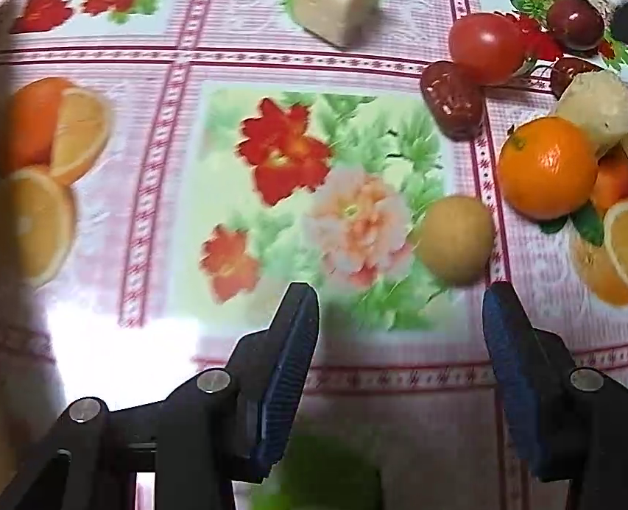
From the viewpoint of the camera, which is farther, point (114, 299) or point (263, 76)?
point (263, 76)

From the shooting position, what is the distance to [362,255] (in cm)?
15.0

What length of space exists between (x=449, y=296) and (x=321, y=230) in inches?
1.89

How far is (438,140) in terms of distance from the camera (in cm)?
16.3

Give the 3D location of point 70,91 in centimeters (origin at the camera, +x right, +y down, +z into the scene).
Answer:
(-10.7, -6.3, 16.5)

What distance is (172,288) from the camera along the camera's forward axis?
0.15 meters

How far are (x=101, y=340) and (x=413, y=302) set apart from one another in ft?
0.34

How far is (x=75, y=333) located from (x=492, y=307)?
131 millimetres

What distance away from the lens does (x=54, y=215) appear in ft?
0.49

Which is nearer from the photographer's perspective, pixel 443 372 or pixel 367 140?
pixel 443 372

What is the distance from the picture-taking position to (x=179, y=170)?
0.515 ft

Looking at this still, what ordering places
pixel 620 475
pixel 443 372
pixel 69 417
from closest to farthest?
1. pixel 620 475
2. pixel 69 417
3. pixel 443 372

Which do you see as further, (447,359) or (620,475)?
(447,359)

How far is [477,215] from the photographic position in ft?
0.43

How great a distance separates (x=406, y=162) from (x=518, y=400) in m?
0.10

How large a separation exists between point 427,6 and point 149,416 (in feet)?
0.65

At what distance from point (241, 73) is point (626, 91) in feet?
0.51

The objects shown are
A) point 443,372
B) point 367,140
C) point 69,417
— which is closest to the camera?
point 69,417

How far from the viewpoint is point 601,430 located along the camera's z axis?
6.1cm

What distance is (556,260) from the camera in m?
0.15

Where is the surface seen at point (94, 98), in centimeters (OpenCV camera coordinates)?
(-9.3, -5.9, 16.5)

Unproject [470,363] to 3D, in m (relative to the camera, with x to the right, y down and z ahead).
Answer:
(0.049, 0.037, 0.140)

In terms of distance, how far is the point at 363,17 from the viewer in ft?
0.55
